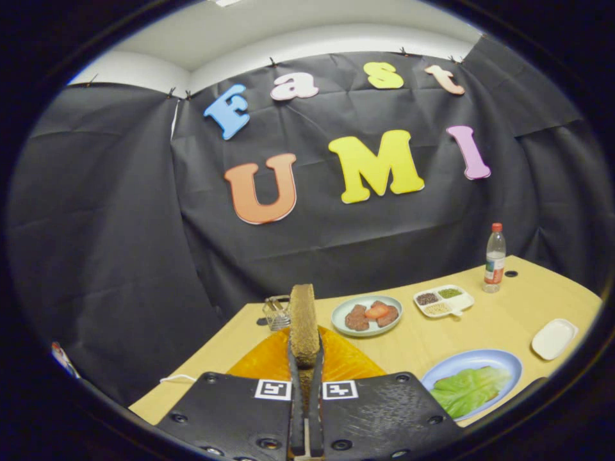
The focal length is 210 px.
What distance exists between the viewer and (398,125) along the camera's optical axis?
74.8 centimetres

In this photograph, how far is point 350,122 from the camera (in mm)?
783

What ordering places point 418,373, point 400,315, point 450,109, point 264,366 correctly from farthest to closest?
1. point 450,109
2. point 400,315
3. point 418,373
4. point 264,366

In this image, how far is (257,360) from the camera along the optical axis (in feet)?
0.287

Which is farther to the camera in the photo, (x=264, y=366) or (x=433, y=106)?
(x=433, y=106)

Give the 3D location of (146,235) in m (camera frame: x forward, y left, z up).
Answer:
(0.625, 0.635, -0.021)

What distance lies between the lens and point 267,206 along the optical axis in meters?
0.852

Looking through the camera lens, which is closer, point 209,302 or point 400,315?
point 400,315

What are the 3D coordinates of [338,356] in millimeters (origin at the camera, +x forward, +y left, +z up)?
(92, -16, -79)

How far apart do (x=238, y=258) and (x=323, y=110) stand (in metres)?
0.858

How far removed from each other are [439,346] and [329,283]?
568mm

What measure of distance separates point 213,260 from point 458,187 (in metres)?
1.171

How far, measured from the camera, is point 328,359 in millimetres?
89

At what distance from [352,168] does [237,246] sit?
0.616 metres

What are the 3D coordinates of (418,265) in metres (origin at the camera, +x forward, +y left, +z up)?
(0.781, -0.471, -0.170)

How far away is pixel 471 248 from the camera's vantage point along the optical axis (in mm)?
732

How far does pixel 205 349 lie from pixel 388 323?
1.687 ft

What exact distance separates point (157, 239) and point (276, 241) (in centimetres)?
51.4

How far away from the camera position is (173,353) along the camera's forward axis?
0.541m

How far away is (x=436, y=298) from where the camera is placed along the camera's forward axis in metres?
0.497

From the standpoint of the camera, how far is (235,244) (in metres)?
0.858

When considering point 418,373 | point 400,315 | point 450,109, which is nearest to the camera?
point 418,373
